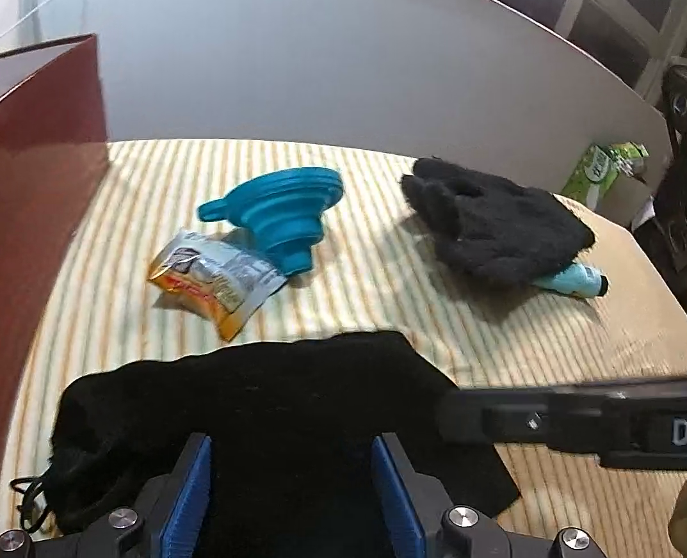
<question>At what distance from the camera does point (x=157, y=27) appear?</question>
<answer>46.6 cm.</answer>
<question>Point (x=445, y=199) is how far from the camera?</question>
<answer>21.0 cm.</answer>
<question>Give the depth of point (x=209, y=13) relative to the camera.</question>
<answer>47.6 cm.</answer>
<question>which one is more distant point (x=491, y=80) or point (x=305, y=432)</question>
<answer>Point (x=491, y=80).</answer>
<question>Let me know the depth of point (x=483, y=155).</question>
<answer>78.8 cm.</answer>
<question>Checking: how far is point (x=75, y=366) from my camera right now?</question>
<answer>13.8 cm.</answer>
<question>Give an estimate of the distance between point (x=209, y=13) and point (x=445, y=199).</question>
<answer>51.4 cm.</answer>
